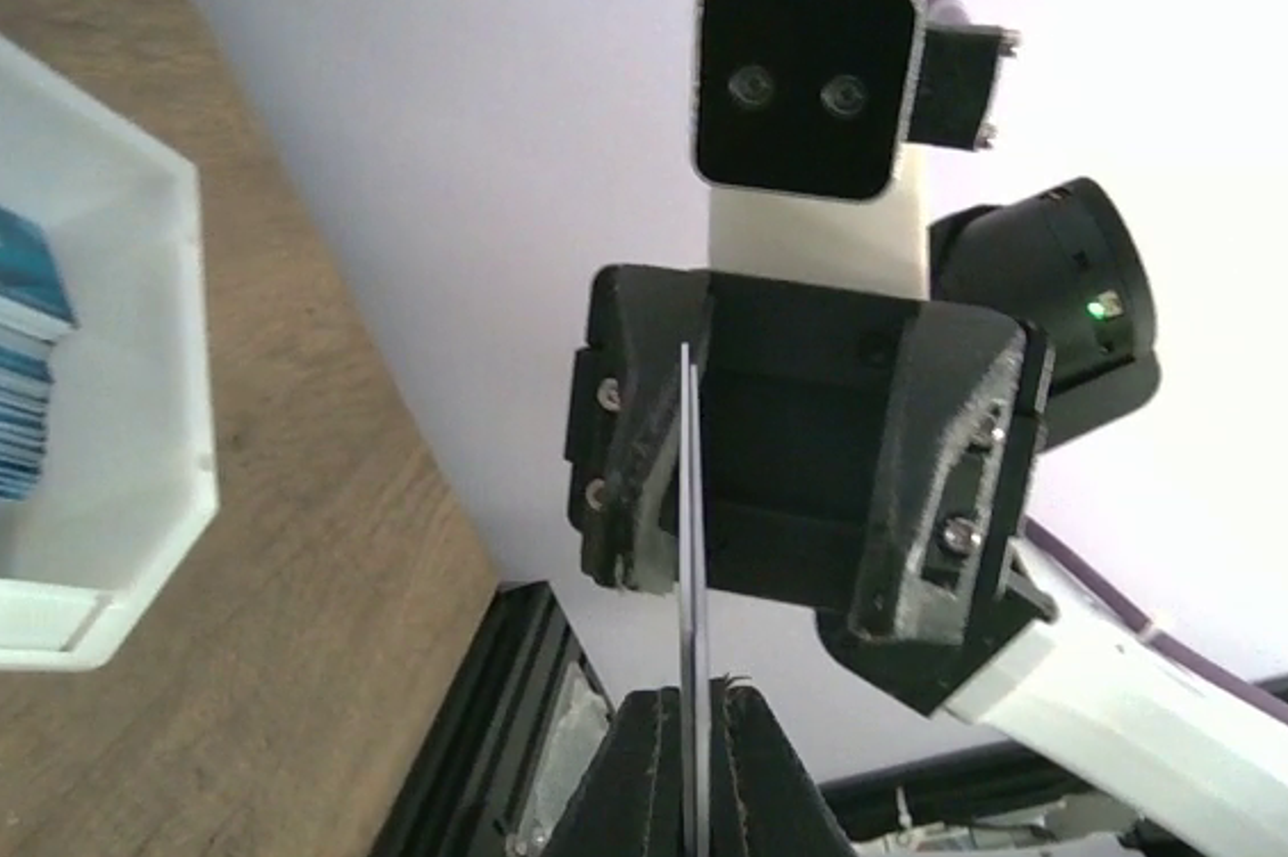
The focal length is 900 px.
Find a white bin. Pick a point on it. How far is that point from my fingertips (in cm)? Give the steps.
Where the fingertips would meet: pixel (694, 741), depth ≈ 9.5 cm
White bin: pixel (53, 584), depth ≈ 26.9 cm
Forward = object depth - fingertip depth = 26.9 - 9.5 = 17.4 cm
Right of the fingertips ≈ -19.4 cm
Down from the fingertips ≈ 1.7 cm
Total distance = √(forward² + right² + down²) = √(17.4² + (-19.4)² + 1.7²) = 26.1 cm
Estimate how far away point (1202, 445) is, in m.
0.63
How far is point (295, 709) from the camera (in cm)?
41.2
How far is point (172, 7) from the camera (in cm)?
49.1
